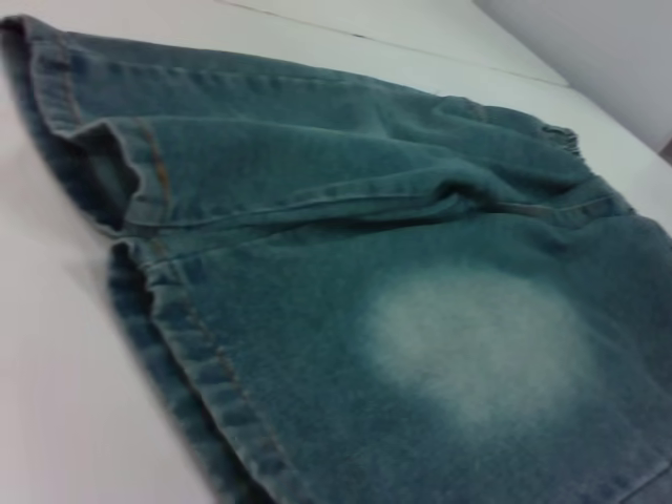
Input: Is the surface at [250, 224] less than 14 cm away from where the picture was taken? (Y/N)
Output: N
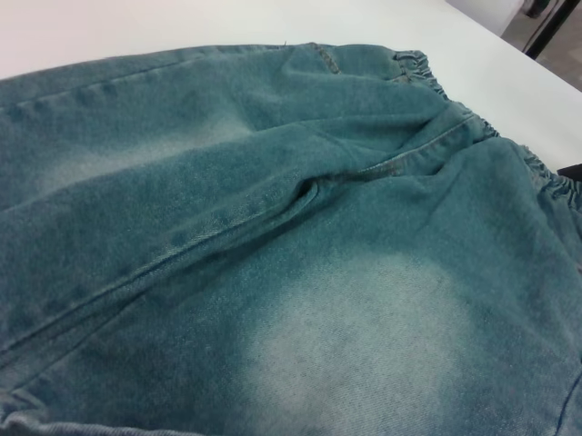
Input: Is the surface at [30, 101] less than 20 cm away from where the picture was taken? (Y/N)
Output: N
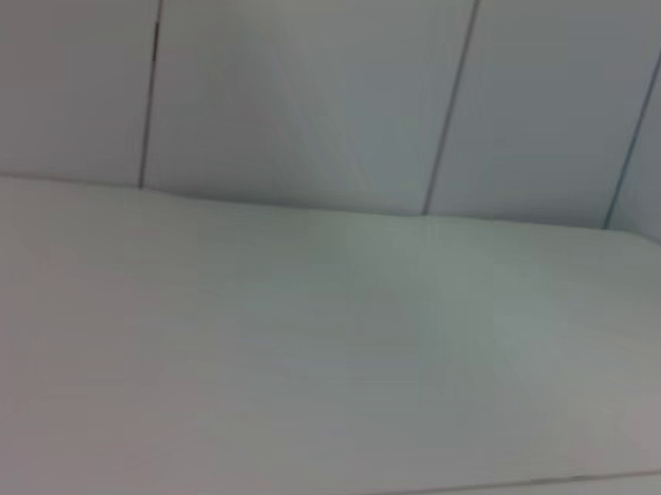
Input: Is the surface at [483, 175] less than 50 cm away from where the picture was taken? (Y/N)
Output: N
